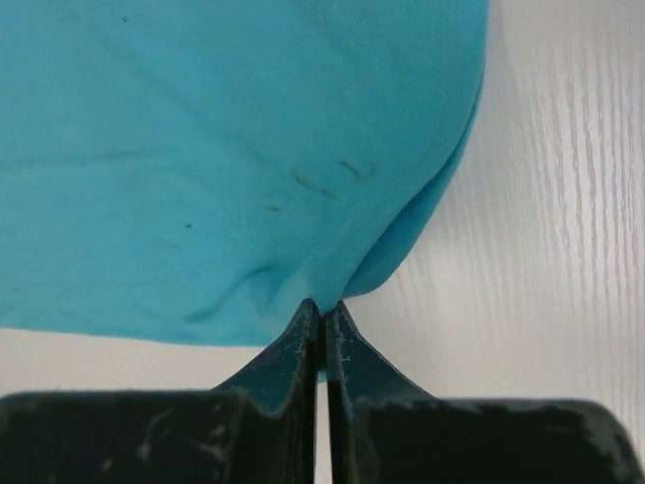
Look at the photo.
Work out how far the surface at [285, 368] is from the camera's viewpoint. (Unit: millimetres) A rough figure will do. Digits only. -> 86
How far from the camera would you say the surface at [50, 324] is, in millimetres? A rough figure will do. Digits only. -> 320
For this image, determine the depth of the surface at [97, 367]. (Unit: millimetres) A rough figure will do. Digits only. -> 319
